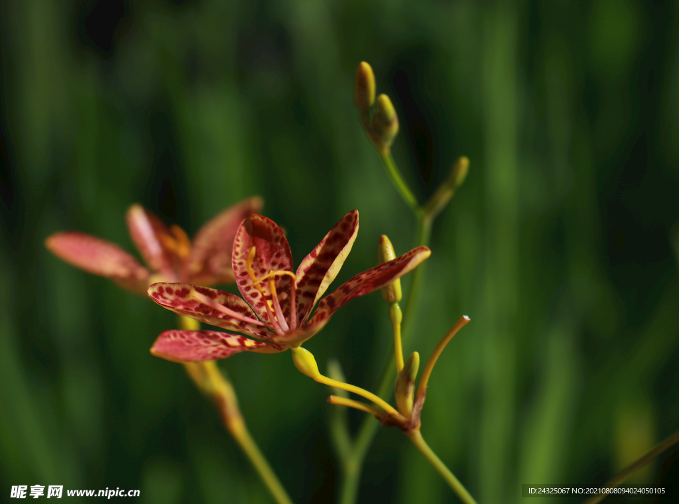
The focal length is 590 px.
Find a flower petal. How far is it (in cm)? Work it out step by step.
Location: (206, 345)
Endpoints: (150, 347), (285, 347)
Apparent span = 285 - 150 = 135 px
Actual span ≈ 2.3 cm
Distance from the camera = focal length · actual span / apparent span = 590 · 2.3 / 135 = 10.1 cm
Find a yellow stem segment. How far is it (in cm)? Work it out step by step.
Location: (362, 394)
Endpoints: (312, 376), (405, 418)
Apparent span = √((405 - 312)² + (418 - 376)²) = 102 px
Actual span ≈ 1.7 cm
Distance from the camera = focal length · actual span / apparent span = 590 · 1.7 / 102 = 9.8 cm
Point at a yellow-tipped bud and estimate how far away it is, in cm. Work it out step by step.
Location: (406, 384)
Endpoints: (402, 414), (413, 352)
Apparent span = √((413 - 402)² + (414 - 352)²) = 63 px
Actual span ≈ 1.1 cm
Distance from the camera = focal length · actual span / apparent span = 590 · 1.1 / 63 = 10.3 cm
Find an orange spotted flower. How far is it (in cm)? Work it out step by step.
Location: (270, 293)
Endpoints: (152, 348), (425, 247)
Apparent span = √((425 - 152)² + (348 - 247)²) = 291 px
Actual span ≈ 5.3 cm
Distance from the camera = focal length · actual span / apparent span = 590 · 5.3 / 291 = 10.7 cm
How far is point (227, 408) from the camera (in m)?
0.14
